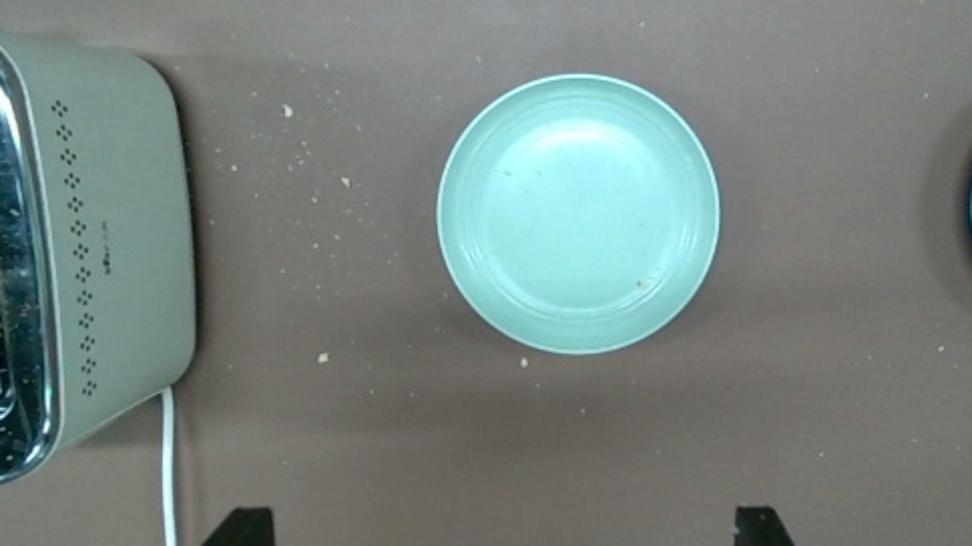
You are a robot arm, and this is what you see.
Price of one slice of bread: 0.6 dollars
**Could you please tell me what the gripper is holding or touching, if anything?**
Nothing at all

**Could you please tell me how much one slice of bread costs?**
0.6 dollars

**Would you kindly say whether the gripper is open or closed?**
The gripper is open.

**In 3D, how far are the fingertips from the green plate @ x=579, y=213 in cm? Leave out the unit.**
40.9

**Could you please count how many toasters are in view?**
There is one toaster in view.

